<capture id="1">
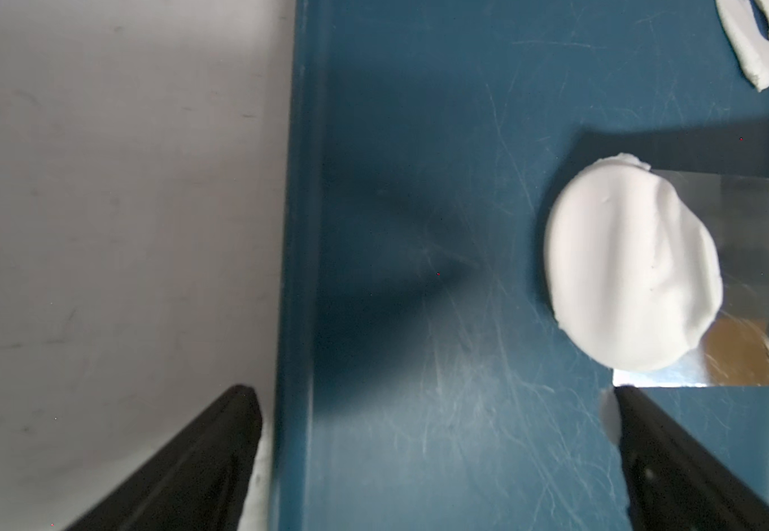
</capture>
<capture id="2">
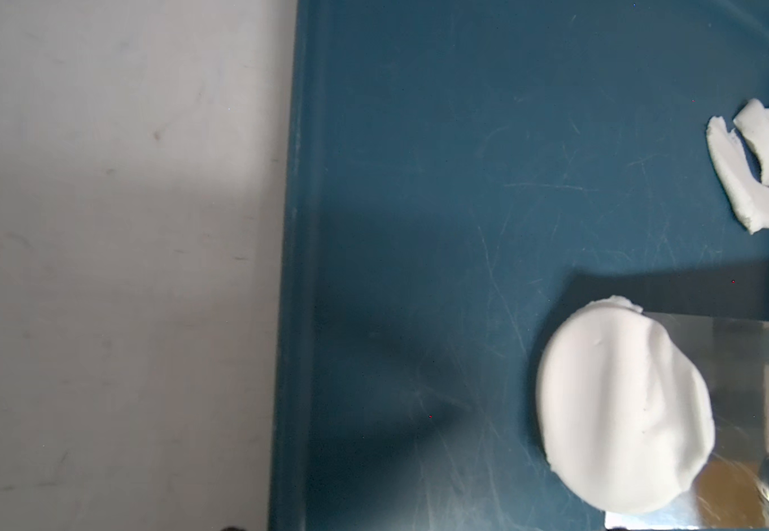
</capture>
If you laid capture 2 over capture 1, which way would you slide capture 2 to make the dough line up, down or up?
up

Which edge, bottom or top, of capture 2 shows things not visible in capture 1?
top

